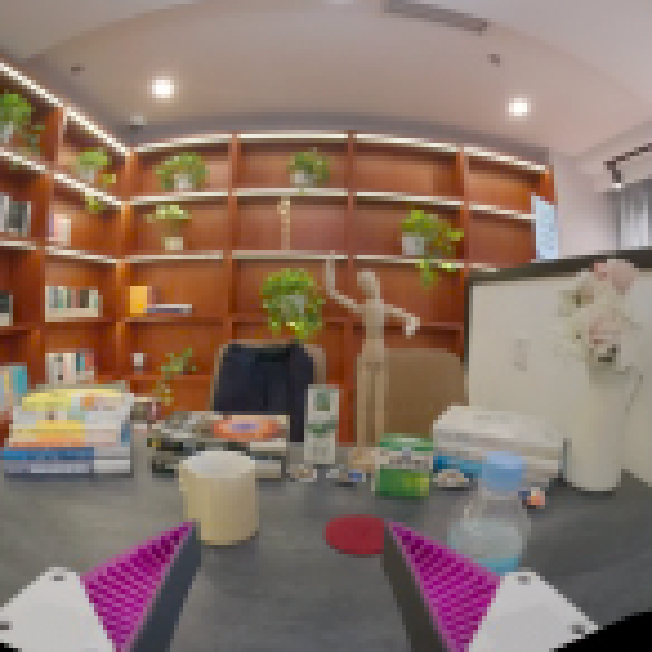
Say which is nearer to the lens: pixel [11, 104] or the pale cup seen at [221, 497]. Tell me briefly. Answer: Pretty sure it's the pale cup seen at [221, 497].
Say which is nearer to the lens: the grey desk seen at [279, 636] or pixel [319, 247]. Tell me briefly. Answer: Pretty sure it's the grey desk seen at [279, 636].
Say which is nearer to the lens: pixel [319, 587] or pixel [569, 305]. Tell me briefly. Answer: Pretty sure it's pixel [319, 587].
